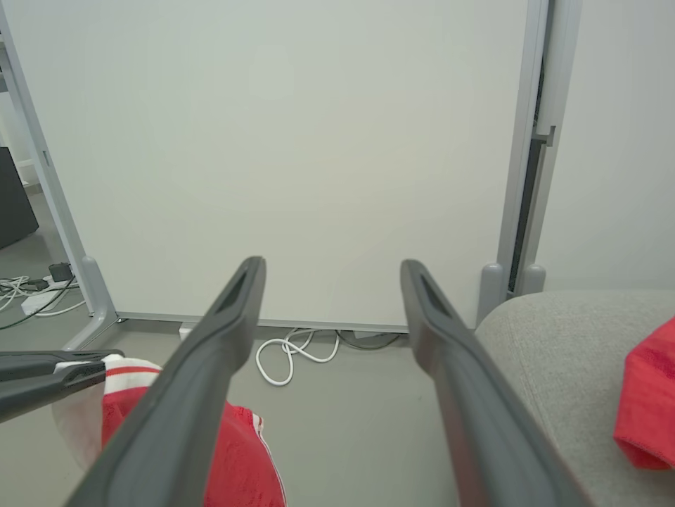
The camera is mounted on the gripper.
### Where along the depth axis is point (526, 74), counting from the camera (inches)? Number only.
21.5

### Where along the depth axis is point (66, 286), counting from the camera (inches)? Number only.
47.6

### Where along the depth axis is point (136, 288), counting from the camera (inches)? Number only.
34.7

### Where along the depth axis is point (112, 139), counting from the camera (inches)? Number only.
28.1

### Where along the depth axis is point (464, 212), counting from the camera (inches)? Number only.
26.0

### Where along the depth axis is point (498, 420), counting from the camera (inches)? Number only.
2.4

